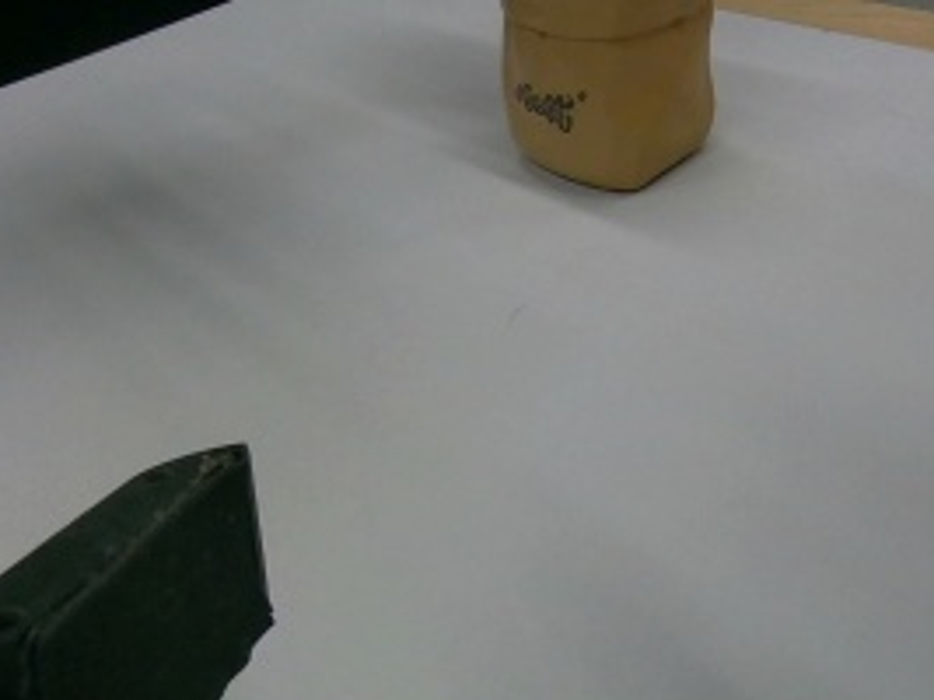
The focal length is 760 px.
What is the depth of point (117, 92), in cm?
45.2
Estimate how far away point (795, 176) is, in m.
0.29
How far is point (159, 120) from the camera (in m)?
0.41
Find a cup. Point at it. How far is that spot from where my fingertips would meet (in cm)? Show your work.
Where the fingertips would meet: at (622, 463), depth ≈ 11.2 cm
Cup: at (610, 89), depth ≈ 26.6 cm
Ahead = object depth - fingertip depth = 26.6 - 11.2 = 15.4 cm
Right of the fingertips ≈ 0.8 cm
Down from the fingertips ≈ -12.2 cm
Total distance = √(ahead² + right² + down²) = √(15.4² + 0.8² + (-12.2)²) = 19.7 cm
